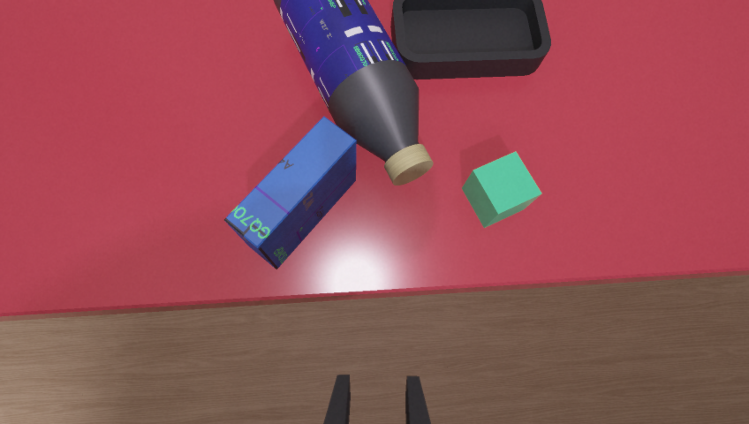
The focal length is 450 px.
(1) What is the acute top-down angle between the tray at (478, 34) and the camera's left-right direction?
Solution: approximately 4°
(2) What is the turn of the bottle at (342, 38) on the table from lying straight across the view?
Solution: approximately 64°
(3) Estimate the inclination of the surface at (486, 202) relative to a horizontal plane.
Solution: approximately 89°
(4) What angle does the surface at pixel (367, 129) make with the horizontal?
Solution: approximately 56°
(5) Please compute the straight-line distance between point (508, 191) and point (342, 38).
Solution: approximately 147 millimetres
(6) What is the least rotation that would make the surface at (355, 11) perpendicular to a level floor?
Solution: approximately 71°
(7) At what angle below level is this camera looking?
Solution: approximately 72°
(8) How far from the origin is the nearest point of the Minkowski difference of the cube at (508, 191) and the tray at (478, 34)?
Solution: approximately 81 millimetres
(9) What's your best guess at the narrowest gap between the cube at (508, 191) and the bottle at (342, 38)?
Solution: approximately 26 millimetres
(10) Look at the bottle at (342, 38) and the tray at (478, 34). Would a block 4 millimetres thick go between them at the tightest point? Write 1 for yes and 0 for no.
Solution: 1
